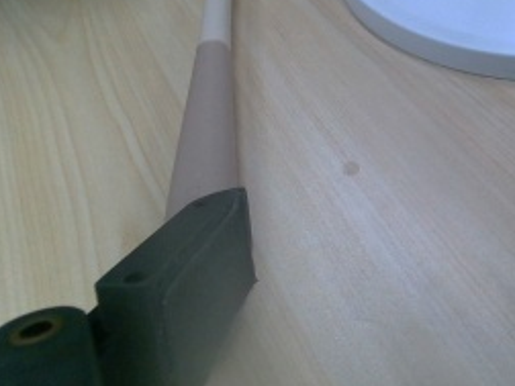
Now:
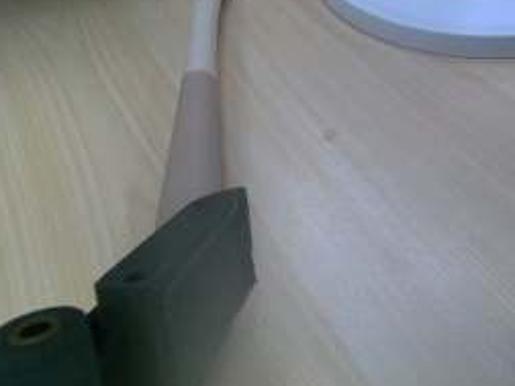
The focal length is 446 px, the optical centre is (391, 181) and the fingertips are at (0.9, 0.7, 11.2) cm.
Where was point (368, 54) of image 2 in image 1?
[397, 72]
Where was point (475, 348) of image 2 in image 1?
out of view
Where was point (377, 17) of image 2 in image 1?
[409, 30]
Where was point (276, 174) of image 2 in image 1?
[288, 213]
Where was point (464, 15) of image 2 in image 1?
[507, 30]
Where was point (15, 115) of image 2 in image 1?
[8, 126]
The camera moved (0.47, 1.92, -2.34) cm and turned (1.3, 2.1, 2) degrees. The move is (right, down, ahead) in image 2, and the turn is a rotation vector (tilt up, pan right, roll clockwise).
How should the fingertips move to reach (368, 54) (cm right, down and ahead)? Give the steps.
Same point in image 1: (397, 72)
Lens distortion: small
Corrected for the turn = (397, 72) rotated by (-1.3, -2.1, -2) degrees = (377, 83)
Shift in y = 83 - 54 = 29 px
Pixels from centre = 83 - 181 = -98 px
Depth = (focal length * move down - pixels from centre * move ahead) / shift = (446 * 1.92 - (-98) * (-2.34)) / 29 = (856.32 - 229.32) / 29 = 627 / 29 = 21.6 cm
Right of the camera = (x - centre x) * depth / focal length = (368 - 391) * 21.6 / 446 = -1.1 cm
Down from the camera = (y - centre y) * depth / focal length = (54 - 181) * 21.6 / 446 = -6.2 cm
From the fingertips = (right, down, depth) - fingertips = (-1.1, -6.2, 21.6) - (0.9, 0.7, 11.2) = (-2.0, -6.9, 10.4) cm
Is that point where the fingertips would close? no
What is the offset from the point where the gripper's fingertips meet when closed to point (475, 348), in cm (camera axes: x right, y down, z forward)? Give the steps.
Same point in image 1: out of view, so can't triangulate
Depth ≈ 13.4 cm
Right of the camera = (x - centre x) * depth / focal length = (475 - 391) * 13.4 / 446 = 2.5 cm
Down from the camera = (y - centre y) * depth / focal length = (348 - 181) * 13.4 / 446 = 5.0 cm
From the fingertips = (right, down, depth) - fingertips = (2.5, 5.0, 13.4) - (0.9, 0.7, 11.2) = (1.6, 4.3, 2.2) cm
Is that point where the fingertips would close? no
